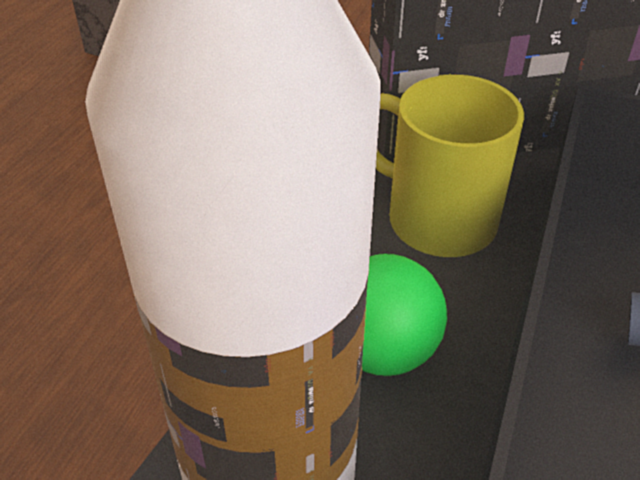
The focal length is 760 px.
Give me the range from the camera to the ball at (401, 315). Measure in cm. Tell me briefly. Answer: Somewhere near 39.1 cm.
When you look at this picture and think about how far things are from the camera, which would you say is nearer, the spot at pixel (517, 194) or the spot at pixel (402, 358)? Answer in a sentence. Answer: The spot at pixel (402, 358) sits closer.
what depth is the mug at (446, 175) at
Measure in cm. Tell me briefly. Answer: 45.4 cm, roughly.
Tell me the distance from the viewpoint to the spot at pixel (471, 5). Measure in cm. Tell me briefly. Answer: Around 48.0 cm.
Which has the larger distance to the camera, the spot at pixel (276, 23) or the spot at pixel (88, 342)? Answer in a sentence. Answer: The spot at pixel (88, 342) is deeper.
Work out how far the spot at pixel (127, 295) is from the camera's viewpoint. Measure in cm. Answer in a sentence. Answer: The depth is 156.3 cm.
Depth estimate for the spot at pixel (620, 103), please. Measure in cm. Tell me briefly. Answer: Roughly 50.4 cm from the viewpoint.
